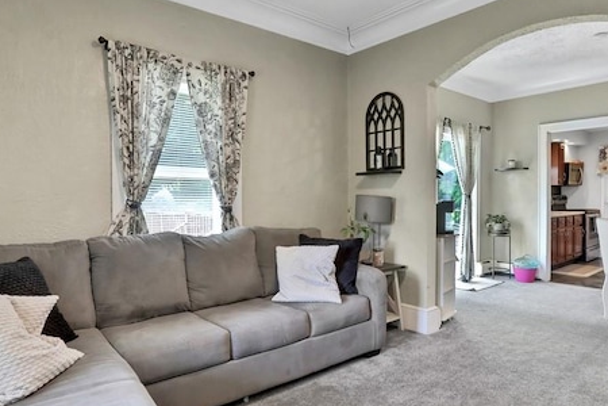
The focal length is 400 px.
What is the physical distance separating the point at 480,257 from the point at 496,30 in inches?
163

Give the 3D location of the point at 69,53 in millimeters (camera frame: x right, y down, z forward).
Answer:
(-1604, -1022, 2807)

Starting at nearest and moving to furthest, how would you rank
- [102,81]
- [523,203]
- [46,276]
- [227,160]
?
1. [46,276]
2. [102,81]
3. [227,160]
4. [523,203]

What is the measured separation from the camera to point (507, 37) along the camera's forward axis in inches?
123

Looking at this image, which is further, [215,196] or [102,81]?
[215,196]

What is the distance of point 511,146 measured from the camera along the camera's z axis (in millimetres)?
6337

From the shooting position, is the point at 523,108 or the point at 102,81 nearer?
the point at 102,81

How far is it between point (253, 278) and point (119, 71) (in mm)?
1812

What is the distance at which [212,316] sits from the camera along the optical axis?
2.64 m

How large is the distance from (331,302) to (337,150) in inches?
75.1

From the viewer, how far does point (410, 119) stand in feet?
12.6

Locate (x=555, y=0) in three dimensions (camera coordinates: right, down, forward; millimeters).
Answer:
(1790, -1431, 2809)

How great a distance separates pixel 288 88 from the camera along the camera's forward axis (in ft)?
12.9

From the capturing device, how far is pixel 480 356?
3117 mm

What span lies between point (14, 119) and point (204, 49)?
1494 millimetres

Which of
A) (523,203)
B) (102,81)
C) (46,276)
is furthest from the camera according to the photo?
(523,203)

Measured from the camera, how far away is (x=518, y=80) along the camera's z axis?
18.9ft

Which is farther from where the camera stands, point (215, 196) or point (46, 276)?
point (215, 196)

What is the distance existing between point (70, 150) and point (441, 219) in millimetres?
3387

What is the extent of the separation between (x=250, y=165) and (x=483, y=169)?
4402 mm

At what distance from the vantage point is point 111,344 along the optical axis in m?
2.19

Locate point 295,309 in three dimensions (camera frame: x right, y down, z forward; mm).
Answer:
(-58, 747, 2802)

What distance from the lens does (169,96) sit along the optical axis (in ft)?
10.4
